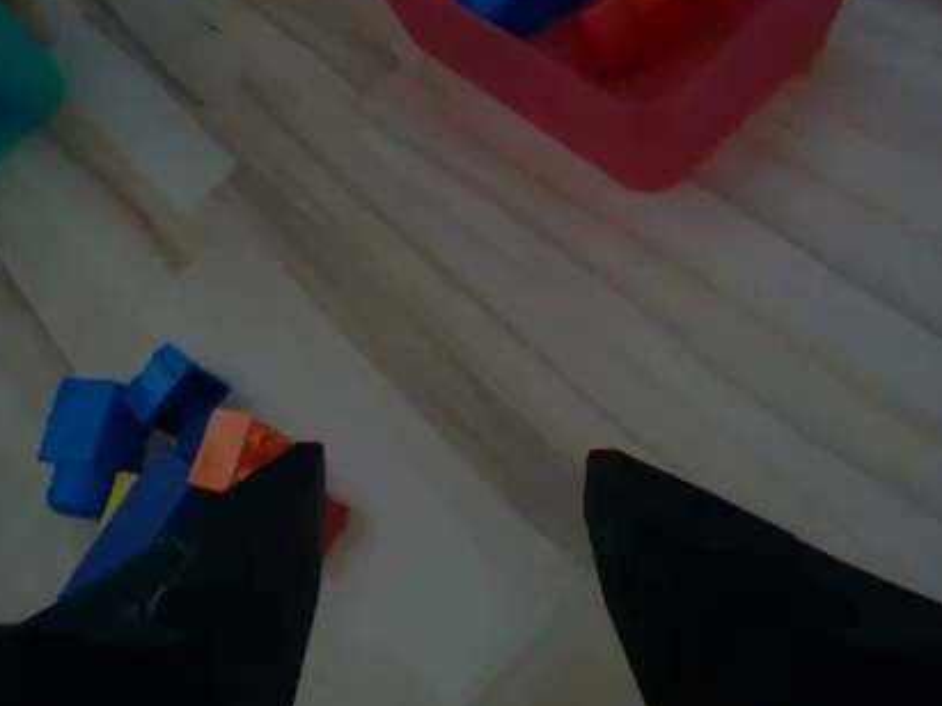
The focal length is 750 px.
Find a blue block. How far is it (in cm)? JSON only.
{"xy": [95, 436], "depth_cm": 31.6}
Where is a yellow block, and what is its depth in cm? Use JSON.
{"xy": [124, 480], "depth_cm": 31.9}
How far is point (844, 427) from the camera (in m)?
0.246
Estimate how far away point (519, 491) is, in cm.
27.6
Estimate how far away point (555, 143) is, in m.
0.327
